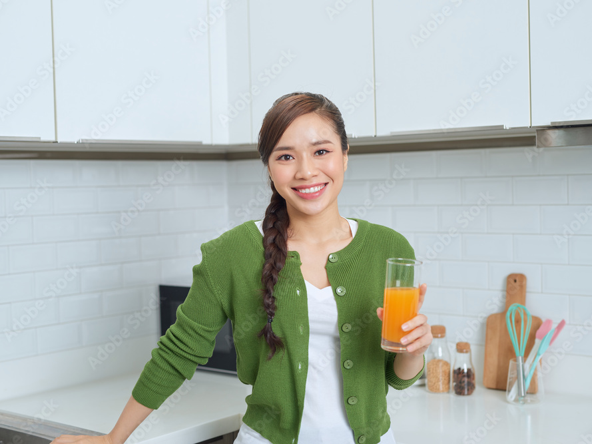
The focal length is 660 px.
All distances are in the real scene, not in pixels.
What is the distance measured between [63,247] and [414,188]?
121cm

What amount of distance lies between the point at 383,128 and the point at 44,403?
4.38 feet

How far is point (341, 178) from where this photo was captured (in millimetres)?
1400

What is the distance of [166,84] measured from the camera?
208 centimetres

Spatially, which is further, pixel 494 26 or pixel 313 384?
pixel 494 26

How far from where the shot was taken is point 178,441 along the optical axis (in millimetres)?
1756

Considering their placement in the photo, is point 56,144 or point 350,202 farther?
point 350,202

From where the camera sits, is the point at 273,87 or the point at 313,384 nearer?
the point at 313,384

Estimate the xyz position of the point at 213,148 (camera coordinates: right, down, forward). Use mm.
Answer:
(-297, -264, 2375)

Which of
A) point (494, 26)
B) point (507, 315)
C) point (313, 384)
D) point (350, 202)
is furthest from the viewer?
point (350, 202)

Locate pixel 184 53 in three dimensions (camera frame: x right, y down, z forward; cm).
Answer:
(-36, -55, 214)

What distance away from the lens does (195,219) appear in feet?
8.80

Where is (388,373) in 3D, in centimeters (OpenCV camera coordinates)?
(20, 33, 146)

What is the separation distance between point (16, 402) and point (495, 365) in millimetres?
1508

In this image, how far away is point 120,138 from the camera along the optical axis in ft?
6.38

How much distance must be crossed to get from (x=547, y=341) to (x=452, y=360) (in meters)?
0.36

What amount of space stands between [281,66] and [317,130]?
0.81 meters

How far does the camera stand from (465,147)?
2.16 metres

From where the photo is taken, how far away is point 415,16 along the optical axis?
1.83m

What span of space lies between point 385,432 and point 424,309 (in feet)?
2.87

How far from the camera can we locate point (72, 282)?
224cm

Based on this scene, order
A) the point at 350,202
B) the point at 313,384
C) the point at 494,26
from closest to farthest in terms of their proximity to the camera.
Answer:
the point at 313,384, the point at 494,26, the point at 350,202

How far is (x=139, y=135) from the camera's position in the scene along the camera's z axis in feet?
6.57
